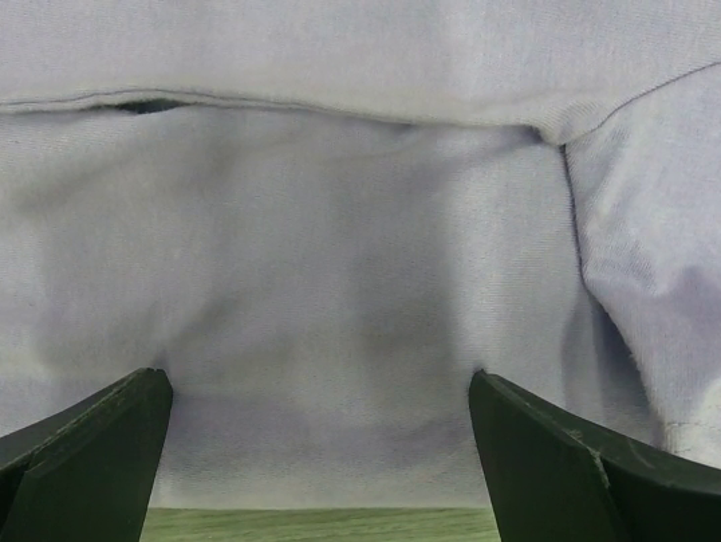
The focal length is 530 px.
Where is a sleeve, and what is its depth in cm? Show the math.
Location: (665, 177)
Endpoints: (662, 87), (662, 423)
Apparent size = 423 - 87 = 336 px
True size ~ 8.3 cm
Depth = focal length * true size / apparent size = 530 * 8.3 / 336 = 13.1 cm
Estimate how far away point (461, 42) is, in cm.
12.9
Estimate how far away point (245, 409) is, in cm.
14.9
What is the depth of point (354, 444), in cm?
15.1
